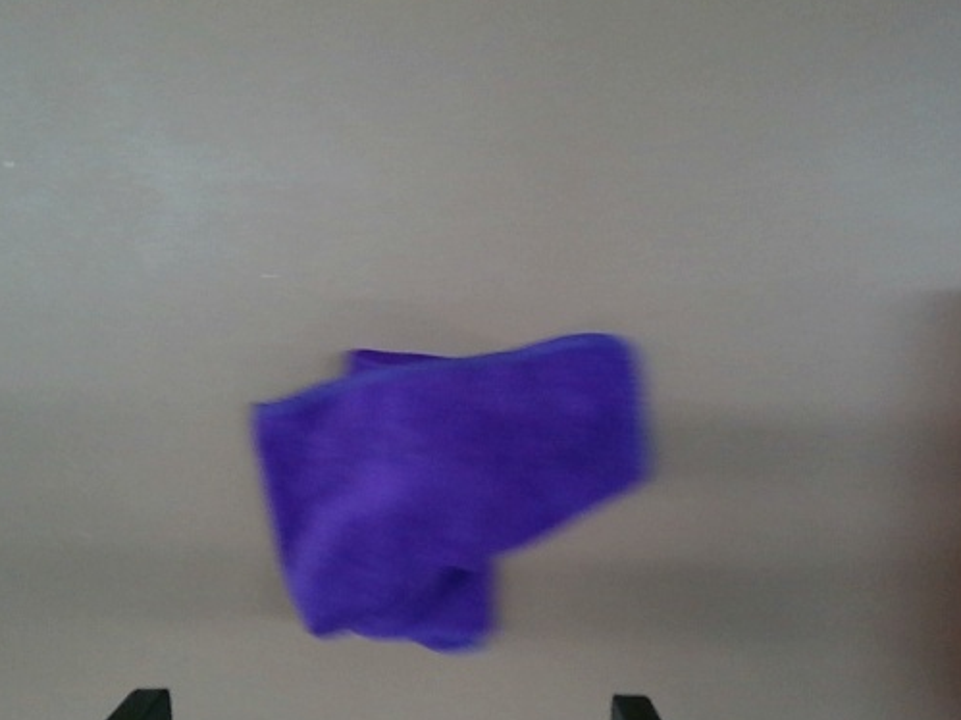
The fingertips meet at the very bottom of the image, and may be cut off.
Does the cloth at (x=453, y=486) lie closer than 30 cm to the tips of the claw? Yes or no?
Yes.
